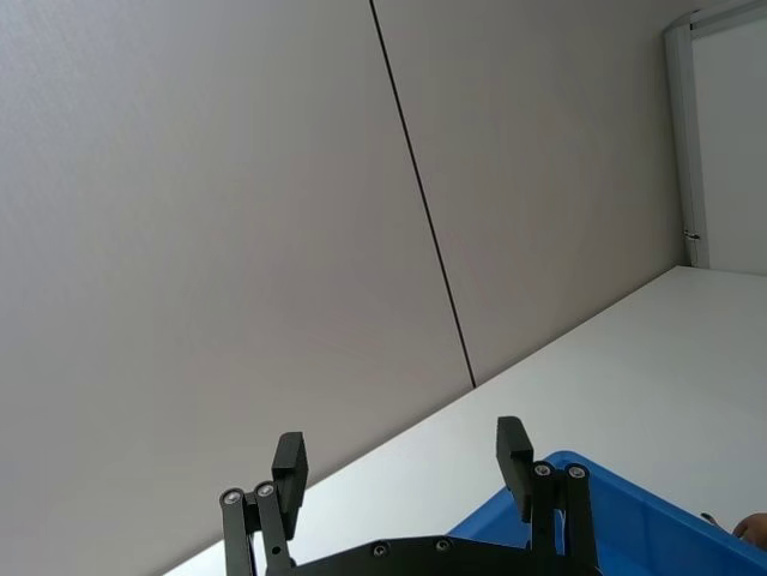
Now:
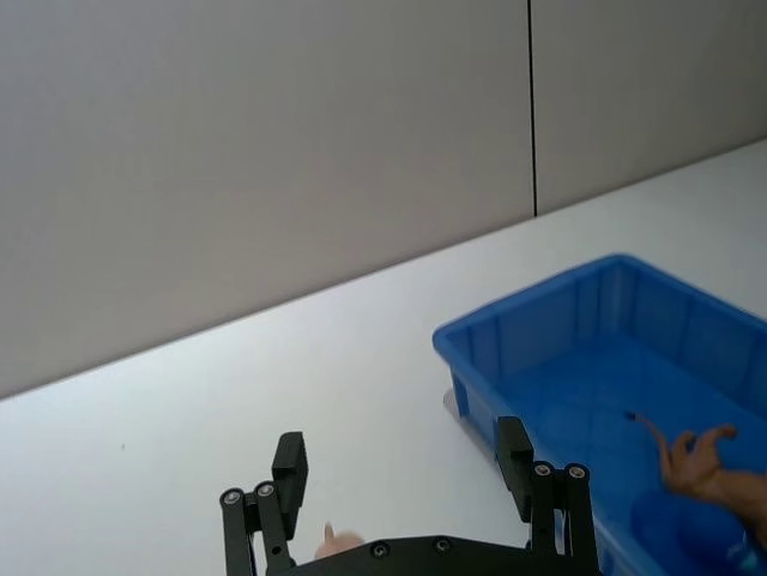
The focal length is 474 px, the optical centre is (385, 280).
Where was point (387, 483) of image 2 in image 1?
out of view
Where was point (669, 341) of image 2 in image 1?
[633, 545]
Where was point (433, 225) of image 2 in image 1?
[373, 418]
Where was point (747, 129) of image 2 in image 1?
[644, 267]
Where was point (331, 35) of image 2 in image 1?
[241, 263]
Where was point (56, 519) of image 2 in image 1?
out of view
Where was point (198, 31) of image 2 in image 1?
[103, 284]
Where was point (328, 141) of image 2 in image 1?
[251, 360]
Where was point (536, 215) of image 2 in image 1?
[475, 386]
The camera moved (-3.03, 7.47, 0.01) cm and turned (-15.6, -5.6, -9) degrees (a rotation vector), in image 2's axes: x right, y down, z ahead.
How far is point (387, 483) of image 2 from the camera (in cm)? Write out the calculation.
Same point in image 1: out of view, so can't triangulate
Depth ≈ 32.3 cm
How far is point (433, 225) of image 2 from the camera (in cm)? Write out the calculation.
Same point in image 1: (373, 418)
Lens distortion: small
Without the rotation = (373, 418) rotated by (15.6, 5.6, 9) degrees = (408, 286)
Shift in y = 286 - 225 = 61 px
Pixels from centre = 286 - 280 = 6 px
Depth = (focal length * move down - pixels from centre * move ahead) / shift = (474 * 7.47 - 6 * 0.01) / 61 = (3540.78 - 0.06) / 61 = 3540.72 / 61 = 58.0 cm
